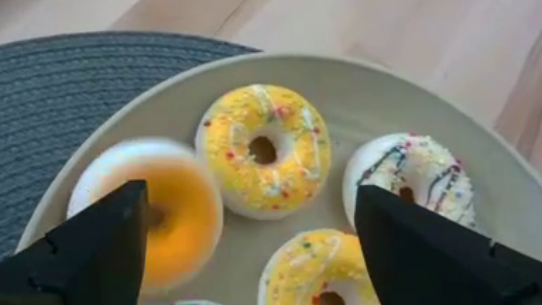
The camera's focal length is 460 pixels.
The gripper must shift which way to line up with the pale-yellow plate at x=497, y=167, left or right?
Right, as far as I can tell.

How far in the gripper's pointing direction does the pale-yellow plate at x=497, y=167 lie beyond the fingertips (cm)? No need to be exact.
About 7 cm.

